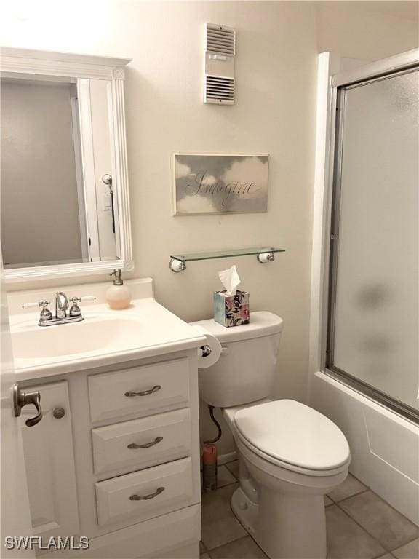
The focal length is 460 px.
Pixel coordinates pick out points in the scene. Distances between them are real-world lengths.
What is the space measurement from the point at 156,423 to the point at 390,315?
1.24 meters

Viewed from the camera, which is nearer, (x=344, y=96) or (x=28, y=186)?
(x=28, y=186)

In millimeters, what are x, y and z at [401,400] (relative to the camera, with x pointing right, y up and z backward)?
(814, -515, -1963)

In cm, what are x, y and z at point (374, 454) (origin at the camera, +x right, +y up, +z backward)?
(70, -75, -197)

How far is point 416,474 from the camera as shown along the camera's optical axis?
1778mm

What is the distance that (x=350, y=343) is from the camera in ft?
7.35

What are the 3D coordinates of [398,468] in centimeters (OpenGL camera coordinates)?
(76, -76, -186)

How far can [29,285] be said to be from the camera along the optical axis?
1699 mm

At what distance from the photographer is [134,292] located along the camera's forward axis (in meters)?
1.85

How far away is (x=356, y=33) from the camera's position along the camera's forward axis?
2154 millimetres

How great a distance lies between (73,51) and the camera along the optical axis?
5.32 ft

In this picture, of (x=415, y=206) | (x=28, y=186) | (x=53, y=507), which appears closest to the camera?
(x=53, y=507)

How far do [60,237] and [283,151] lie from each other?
1.05 meters

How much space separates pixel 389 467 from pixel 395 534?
9.6 inches

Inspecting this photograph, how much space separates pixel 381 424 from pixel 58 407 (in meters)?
1.31

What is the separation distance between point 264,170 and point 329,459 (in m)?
1.21

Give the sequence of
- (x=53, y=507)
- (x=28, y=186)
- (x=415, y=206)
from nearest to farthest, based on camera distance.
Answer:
(x=53, y=507) < (x=28, y=186) < (x=415, y=206)

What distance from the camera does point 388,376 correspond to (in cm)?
211

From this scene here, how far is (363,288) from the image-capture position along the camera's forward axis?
2.16m

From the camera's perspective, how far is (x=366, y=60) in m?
2.21

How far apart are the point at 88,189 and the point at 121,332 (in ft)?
1.81

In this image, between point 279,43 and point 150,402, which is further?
point 279,43

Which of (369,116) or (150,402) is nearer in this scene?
(150,402)
